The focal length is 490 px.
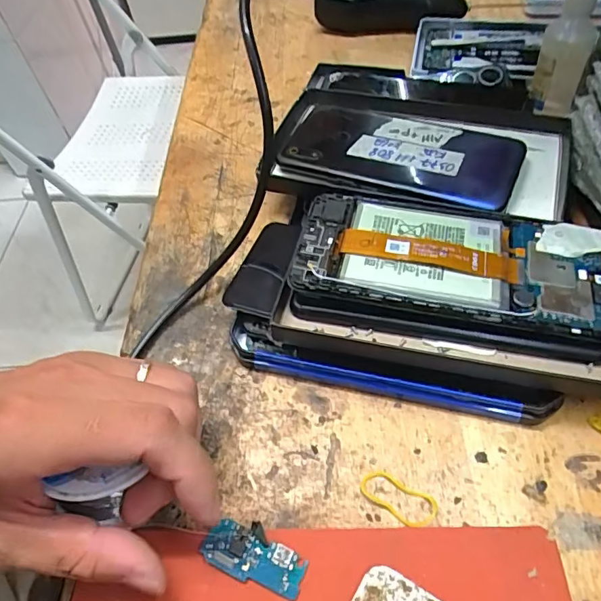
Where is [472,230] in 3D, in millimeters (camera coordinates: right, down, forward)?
(93, -38, 260)

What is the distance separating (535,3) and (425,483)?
442 mm

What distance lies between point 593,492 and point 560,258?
11.4 cm

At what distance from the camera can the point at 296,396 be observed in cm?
25.9

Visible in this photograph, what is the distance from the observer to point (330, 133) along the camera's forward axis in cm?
33.5

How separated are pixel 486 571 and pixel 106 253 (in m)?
1.266

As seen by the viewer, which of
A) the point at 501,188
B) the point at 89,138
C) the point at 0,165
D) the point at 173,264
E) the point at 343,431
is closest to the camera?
the point at 343,431

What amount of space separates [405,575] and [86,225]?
1251 mm

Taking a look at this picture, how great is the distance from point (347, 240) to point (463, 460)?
0.413 ft

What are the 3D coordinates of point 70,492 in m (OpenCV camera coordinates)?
(-0.089, 0.075, 0.194)

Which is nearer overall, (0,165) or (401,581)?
(401,581)

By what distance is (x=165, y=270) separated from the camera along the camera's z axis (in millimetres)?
323

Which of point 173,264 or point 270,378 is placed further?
point 173,264

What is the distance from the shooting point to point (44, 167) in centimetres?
74.4

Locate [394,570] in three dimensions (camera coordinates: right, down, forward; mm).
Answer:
(39, 112, 198)

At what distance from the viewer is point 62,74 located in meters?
1.302

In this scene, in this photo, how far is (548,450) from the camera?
0.228m

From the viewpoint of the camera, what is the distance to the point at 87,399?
18.4cm

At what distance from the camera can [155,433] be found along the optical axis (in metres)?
0.174

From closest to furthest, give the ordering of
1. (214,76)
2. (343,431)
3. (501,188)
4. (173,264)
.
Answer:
(343,431)
(501,188)
(173,264)
(214,76)

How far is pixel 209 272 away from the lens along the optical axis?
0.299 metres

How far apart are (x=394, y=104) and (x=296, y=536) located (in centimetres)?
29.3

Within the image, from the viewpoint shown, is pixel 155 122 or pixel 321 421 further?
pixel 155 122
